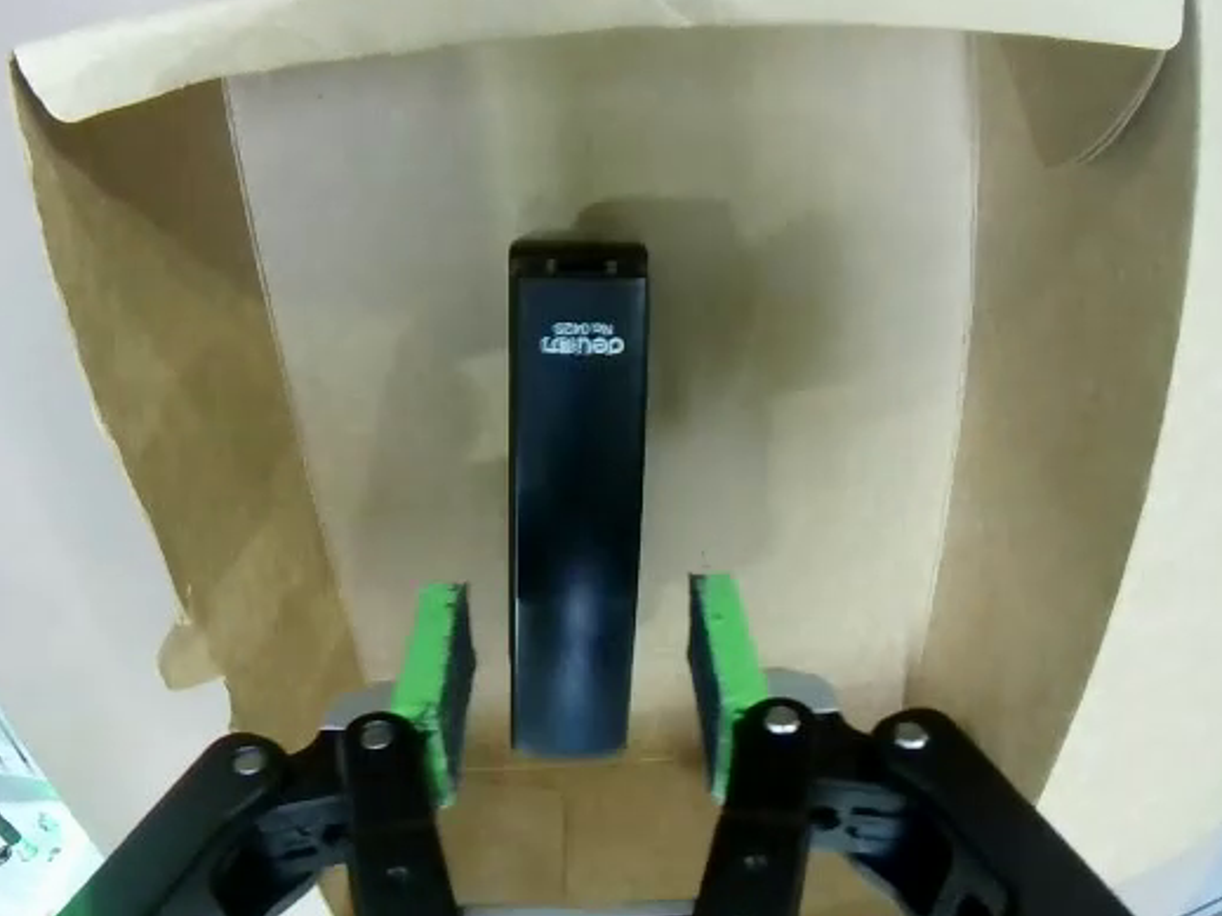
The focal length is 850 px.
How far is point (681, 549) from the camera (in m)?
0.235
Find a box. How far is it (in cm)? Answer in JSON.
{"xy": [1060, 396], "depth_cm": 16.4}
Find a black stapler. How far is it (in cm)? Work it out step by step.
Pixel: (578, 490)
Edge pixels: (509, 499), (641, 499)
Span in the image = 641 - 509 = 132 px
True span: about 2.8 cm
Depth = focal length * true span / span in the image = 850 * 2.8 / 132 = 18.0 cm
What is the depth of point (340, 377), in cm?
21.8
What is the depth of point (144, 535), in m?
0.242
